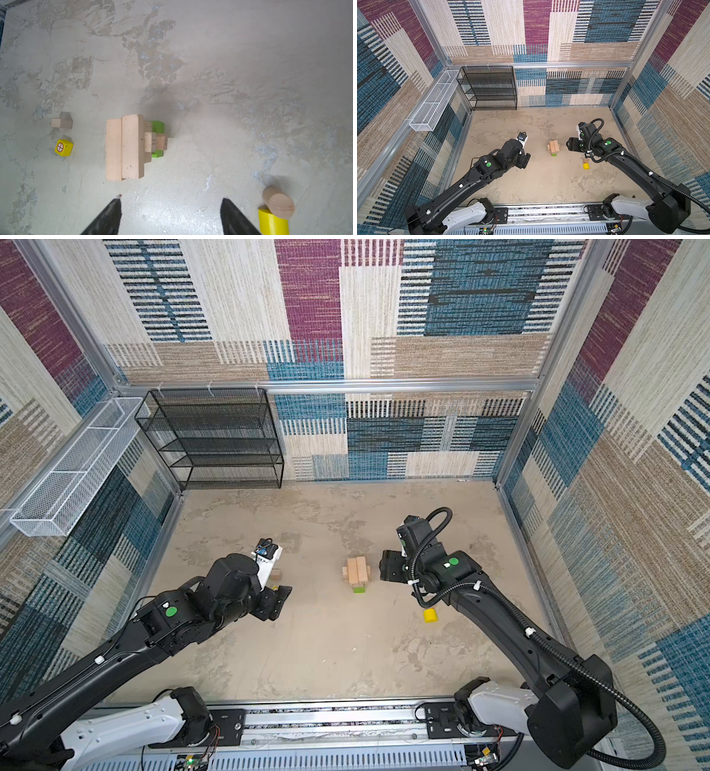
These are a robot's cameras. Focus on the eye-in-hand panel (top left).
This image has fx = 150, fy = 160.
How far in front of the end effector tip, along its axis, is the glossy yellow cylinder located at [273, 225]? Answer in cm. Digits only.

5.8

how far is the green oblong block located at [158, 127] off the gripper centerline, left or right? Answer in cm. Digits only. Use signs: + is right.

-2.1

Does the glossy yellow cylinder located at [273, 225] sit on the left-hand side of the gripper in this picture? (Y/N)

N

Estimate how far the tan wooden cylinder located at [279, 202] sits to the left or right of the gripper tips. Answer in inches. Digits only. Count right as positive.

5.6

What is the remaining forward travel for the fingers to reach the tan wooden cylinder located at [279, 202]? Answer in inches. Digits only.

2.5

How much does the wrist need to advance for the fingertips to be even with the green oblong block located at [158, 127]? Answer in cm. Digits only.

16.6

